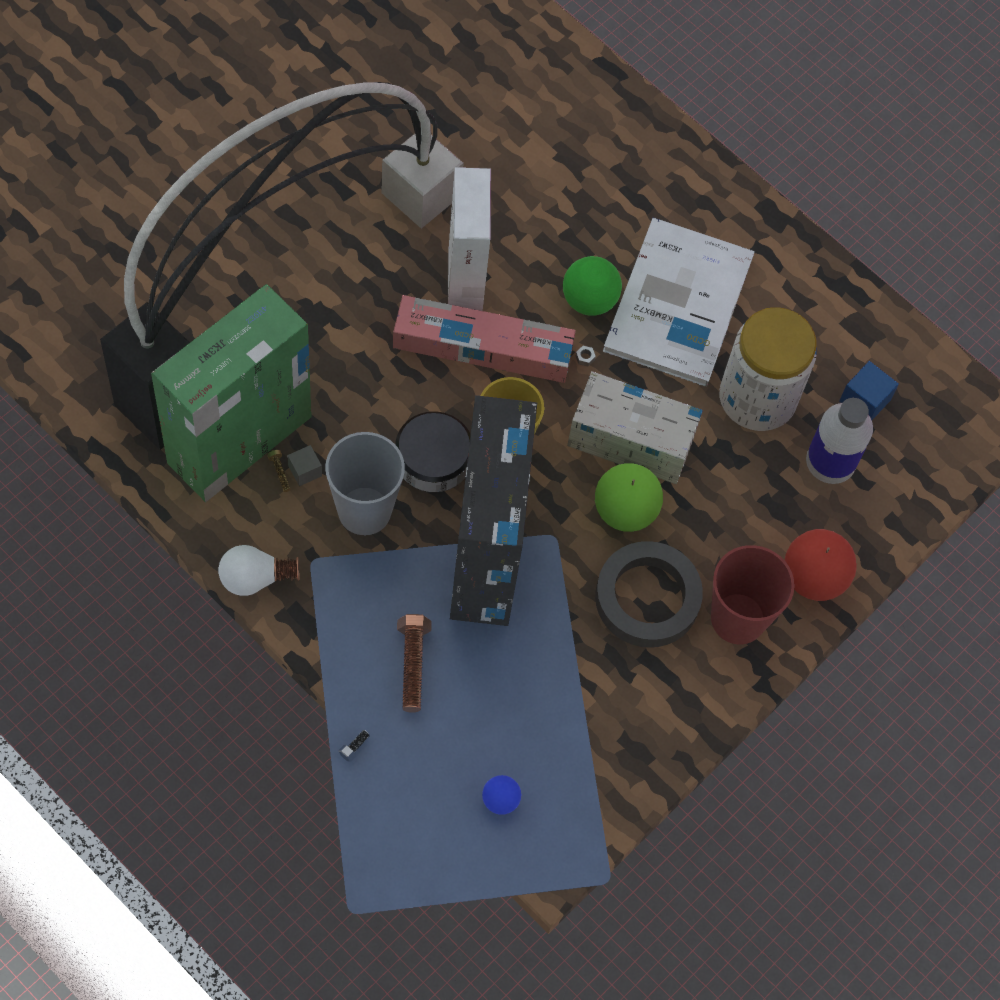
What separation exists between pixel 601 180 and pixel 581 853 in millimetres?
808

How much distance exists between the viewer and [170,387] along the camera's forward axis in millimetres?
2206

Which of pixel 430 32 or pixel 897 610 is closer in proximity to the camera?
pixel 430 32

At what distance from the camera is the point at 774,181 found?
11.667 feet

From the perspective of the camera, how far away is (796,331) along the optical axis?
2.365 meters

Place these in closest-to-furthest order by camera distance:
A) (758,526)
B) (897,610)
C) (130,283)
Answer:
(130,283), (758,526), (897,610)

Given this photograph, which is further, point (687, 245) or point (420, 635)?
point (687, 245)

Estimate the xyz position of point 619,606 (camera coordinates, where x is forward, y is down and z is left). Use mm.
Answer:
(2344, 113, -127)

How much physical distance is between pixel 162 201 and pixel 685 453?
612 mm

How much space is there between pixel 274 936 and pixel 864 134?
1.606m

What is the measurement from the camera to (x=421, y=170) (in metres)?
2.493

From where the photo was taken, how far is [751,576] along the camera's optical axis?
234.4 cm

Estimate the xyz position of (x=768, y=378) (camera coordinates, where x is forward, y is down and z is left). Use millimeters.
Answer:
(2358, -130, -286)

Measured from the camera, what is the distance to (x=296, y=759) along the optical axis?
3.112 meters

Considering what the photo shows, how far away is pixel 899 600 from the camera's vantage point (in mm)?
3268

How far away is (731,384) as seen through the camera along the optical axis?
7.927 feet

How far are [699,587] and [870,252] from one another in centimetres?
130.7
